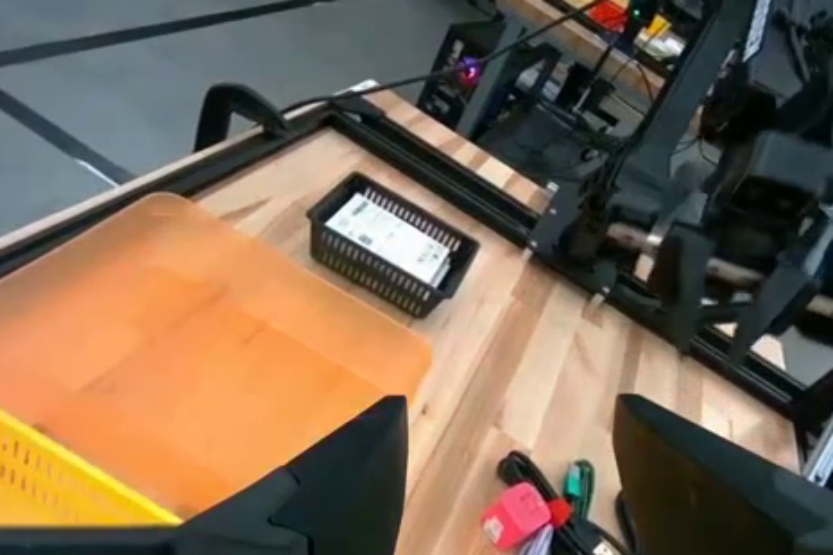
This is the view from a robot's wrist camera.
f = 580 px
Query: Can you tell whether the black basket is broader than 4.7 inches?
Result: yes
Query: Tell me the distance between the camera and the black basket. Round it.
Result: around 23 inches
